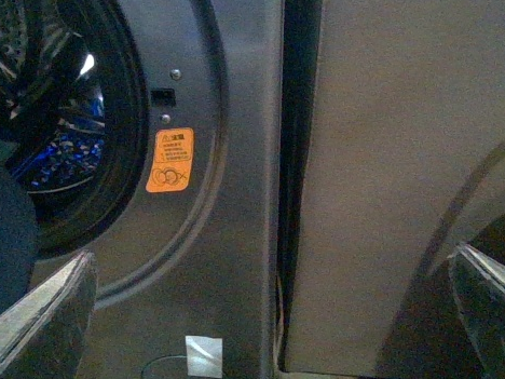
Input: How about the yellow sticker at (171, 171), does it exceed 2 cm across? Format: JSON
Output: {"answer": true}
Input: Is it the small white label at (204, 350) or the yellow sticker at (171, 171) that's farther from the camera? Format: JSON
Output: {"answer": "small white label"}
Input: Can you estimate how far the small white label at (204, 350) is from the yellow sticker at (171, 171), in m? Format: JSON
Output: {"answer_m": 0.223}
